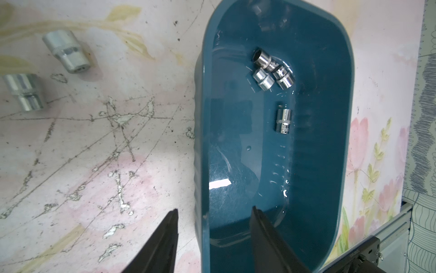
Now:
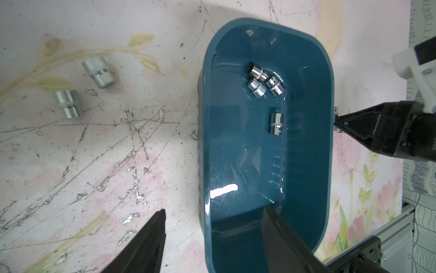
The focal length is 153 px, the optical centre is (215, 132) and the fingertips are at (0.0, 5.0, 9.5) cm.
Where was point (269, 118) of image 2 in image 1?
[276, 114]
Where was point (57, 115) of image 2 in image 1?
[13, 107]
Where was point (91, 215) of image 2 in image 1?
[63, 229]
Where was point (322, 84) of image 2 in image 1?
[339, 74]
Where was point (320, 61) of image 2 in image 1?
[338, 45]
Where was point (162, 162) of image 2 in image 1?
[152, 164]
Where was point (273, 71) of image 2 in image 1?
[282, 60]
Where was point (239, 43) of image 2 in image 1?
[245, 23]
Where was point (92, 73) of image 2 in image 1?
[57, 52]
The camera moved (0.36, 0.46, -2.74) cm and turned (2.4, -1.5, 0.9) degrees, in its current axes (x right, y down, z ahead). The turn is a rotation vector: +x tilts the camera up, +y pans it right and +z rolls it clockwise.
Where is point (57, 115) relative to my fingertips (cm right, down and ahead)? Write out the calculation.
In image 1: (13, 107)
Lens distortion: small
Corrected for the turn = (13, 107) rotated by (-2.4, 1.5, -0.9) degrees = (24, 117)
Disparity in x = 24 - 57 = -33 px
Pixels from centre = 24 - 215 = -191 px
Depth = (focal length · move right - pixels from centre · move ahead) / disparity = (153 · 0.36 - (-191) · (-2.74)) / (-33) = (55.08 - 523.34) / (-33) = -468.26 / (-33) = 14.2 cm
Right of the camera = (x - centre x) · depth / focal length = (57 - 215) · 14.2 / 153 = -14.7 cm
Down from the camera = (y - centre y) · depth / focal length = (115 - 132) · 14.2 / 153 = -1.6 cm
Offset = (right, down, depth) - fingertips = (-14.7, -1.6, 14.2) - (0.0, 5.0, 9.5) = (-14.7, -6.6, 4.7) cm
Between the fingers? no
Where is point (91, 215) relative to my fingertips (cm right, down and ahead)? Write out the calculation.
In image 1: (63, 229)
Lens distortion: small
Corrected for the turn = (63, 229) rotated by (-2.4, 1.5, -0.9) degrees = (68, 238)
Disparity in x = 68 - 91 = -23 px
Pixels from centre = 68 - 215 = -147 px
Depth = (focal length · move right - pixels from centre · move ahead) / disparity = (153 · 0.36 - (-147) · (-2.74)) / (-23) = (55.08 - 402.78) / (-23) = -347.7 / (-23) = 15.1 cm
Right of the camera ≈ -12.2 cm
Down from the camera ≈ 7.7 cm
Offset = (right, down, depth) - fingertips = (-12.2, 7.7, 15.1) - (0.0, 5.0, 9.5) = (-12.2, 2.7, 5.6) cm
Between the fingers? no
